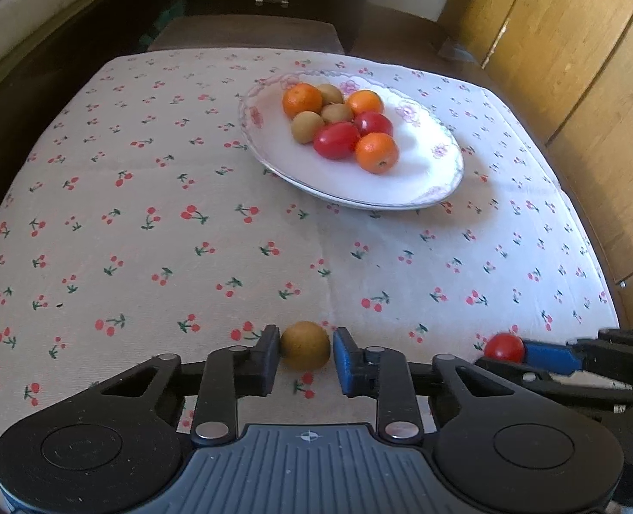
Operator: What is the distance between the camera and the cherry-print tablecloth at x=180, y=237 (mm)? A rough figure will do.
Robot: 192
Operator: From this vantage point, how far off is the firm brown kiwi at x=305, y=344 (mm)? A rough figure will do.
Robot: 146
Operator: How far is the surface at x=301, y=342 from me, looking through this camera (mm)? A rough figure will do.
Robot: 146
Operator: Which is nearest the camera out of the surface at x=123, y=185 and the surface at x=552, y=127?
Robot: surface at x=123, y=185
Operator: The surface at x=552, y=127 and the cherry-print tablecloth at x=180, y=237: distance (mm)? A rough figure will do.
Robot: 924
